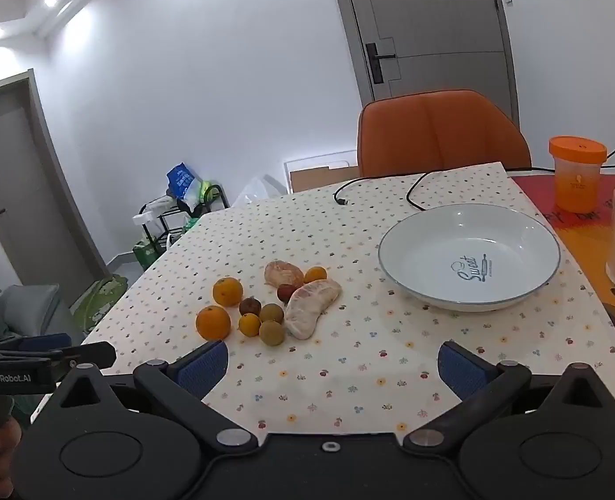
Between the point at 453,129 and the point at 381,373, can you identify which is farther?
the point at 453,129

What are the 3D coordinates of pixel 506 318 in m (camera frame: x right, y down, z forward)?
(0.191, 0.065, 0.271)

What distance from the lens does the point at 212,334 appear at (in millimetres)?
350

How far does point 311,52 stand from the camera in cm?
159.2

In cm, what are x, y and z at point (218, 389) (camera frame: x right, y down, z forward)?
(-8.8, 13.4, 29.3)

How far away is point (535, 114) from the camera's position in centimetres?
123.9

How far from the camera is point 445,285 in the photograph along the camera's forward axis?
1.090 ft

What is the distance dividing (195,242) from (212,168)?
1576 millimetres

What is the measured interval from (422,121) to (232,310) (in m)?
0.67

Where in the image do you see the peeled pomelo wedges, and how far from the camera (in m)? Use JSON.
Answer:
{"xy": [311, 306], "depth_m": 0.351}

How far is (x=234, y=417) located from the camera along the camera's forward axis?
0.26 m

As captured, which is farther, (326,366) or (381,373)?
(326,366)

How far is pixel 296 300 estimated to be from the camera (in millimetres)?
358

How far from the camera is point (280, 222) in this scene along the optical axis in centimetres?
61.6

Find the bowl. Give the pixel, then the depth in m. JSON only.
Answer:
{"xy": [538, 233], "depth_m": 0.317}

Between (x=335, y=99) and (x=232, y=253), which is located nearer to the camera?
(x=232, y=253)

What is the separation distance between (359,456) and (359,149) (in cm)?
73.8

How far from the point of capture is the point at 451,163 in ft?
2.56

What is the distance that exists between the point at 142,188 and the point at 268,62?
133.0 centimetres
